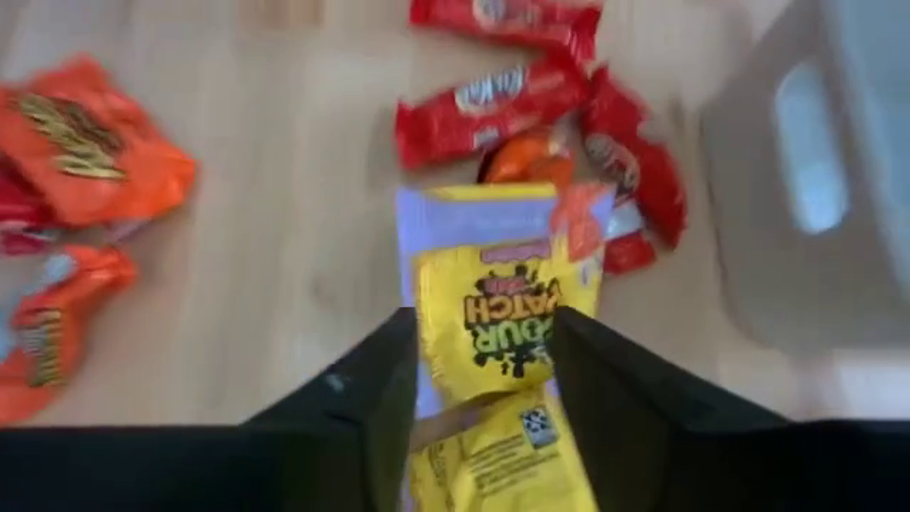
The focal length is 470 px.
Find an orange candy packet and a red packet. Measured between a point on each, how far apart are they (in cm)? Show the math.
Orange candy packet: pixel (83, 142), depth ≈ 17.3 cm
Red packet: pixel (519, 98), depth ≈ 19.8 cm
Offset across the image ≈ 16.9 cm
Depth offset = 19.8 − 17.3 = 2.5 cm
Total distance = √(offset across the image² + depth offset²) = √(16.9² + 2.5²) = 17.1 cm
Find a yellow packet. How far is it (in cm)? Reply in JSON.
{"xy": [504, 468], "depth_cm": 15.5}
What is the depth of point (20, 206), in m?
0.16
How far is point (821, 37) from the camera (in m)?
0.14
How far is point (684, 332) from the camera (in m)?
0.19
